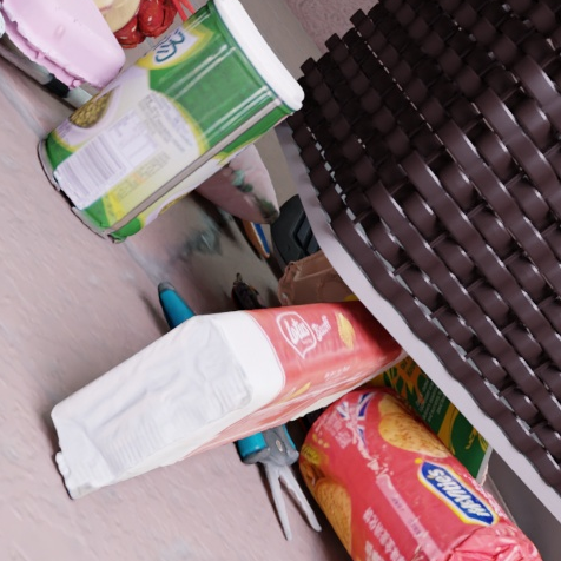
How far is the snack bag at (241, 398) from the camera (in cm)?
45.9
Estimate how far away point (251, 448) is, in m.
0.549
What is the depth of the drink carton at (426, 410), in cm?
62.9
